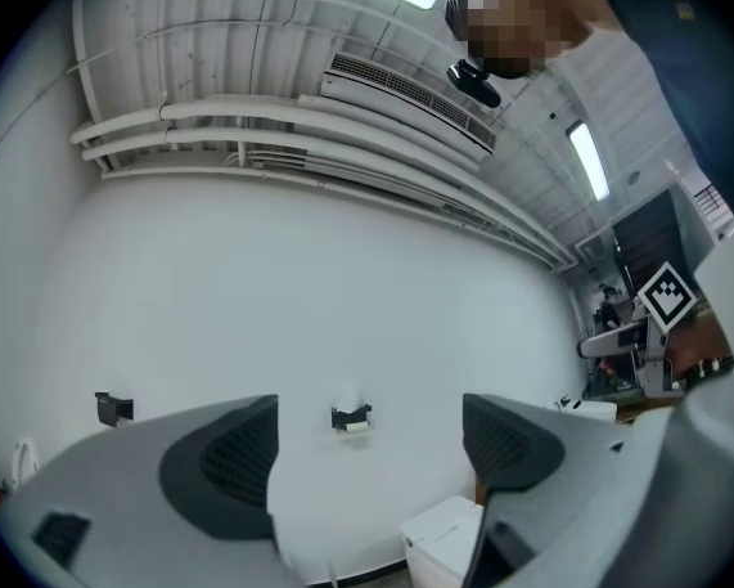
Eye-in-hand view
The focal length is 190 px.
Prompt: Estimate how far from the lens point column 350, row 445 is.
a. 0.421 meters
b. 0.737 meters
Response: b.

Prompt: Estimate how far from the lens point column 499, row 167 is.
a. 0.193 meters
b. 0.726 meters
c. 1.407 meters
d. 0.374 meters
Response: c.

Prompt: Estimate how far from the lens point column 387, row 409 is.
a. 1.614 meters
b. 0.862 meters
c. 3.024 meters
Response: b.

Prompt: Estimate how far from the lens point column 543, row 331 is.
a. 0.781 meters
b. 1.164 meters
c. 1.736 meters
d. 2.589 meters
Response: c.

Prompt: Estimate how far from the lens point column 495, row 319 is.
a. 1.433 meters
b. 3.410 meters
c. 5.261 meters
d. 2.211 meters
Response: a.

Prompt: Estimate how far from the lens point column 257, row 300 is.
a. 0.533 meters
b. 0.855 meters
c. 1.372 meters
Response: b.

